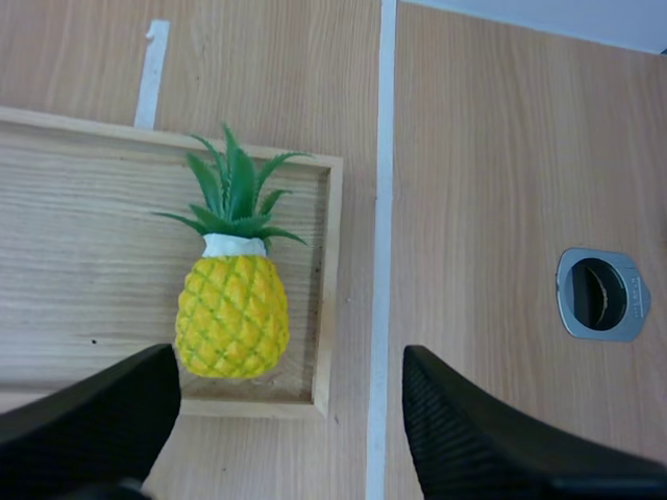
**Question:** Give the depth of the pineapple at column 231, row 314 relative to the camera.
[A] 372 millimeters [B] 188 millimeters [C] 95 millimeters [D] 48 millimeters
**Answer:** B

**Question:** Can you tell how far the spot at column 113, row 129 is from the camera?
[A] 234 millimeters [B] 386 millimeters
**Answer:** A

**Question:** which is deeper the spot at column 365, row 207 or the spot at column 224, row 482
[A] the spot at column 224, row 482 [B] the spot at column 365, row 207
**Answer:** B

